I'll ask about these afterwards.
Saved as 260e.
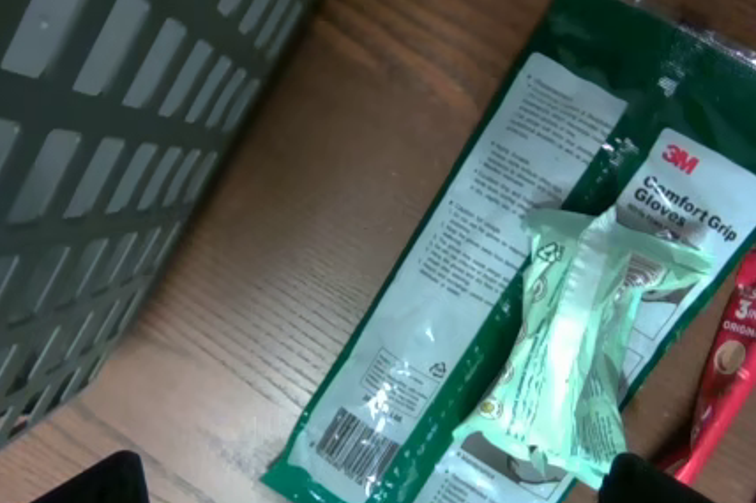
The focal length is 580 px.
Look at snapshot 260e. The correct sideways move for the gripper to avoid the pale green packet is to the left.
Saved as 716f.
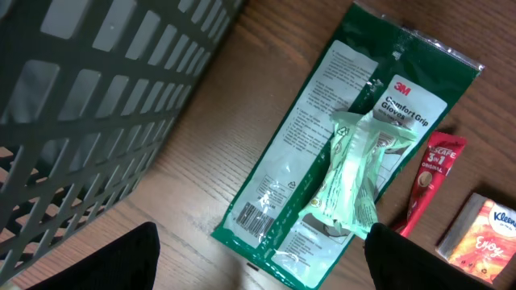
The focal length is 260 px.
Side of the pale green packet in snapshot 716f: right.
